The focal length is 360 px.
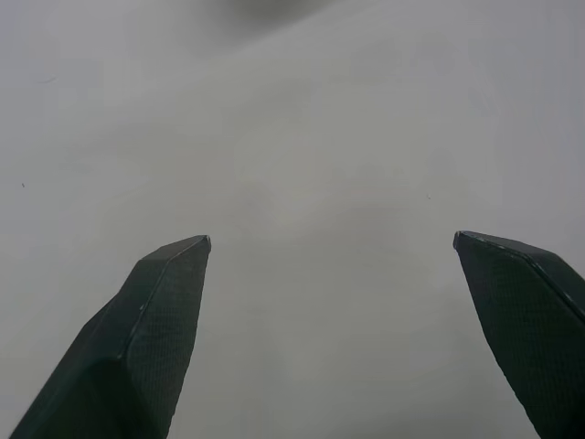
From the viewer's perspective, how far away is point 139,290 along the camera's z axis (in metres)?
0.07

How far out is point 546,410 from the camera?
0.07m

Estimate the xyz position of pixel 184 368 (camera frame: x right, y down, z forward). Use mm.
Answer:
(-24, 32, 78)

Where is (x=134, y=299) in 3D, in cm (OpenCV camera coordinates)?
(-2.8, 1.4, 6.4)

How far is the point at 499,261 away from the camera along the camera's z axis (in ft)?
0.26

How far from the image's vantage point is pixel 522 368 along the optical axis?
0.238 feet

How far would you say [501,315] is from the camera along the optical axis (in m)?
0.08

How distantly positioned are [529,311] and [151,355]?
7.2 centimetres

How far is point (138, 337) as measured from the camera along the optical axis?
0.197 feet

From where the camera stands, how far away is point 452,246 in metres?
0.11

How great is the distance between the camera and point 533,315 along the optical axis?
6.8 centimetres

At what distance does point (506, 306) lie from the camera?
0.08 metres

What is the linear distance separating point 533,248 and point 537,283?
0.036 ft

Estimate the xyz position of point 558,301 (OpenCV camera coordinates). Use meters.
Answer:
(0.047, 0.014, 0.063)
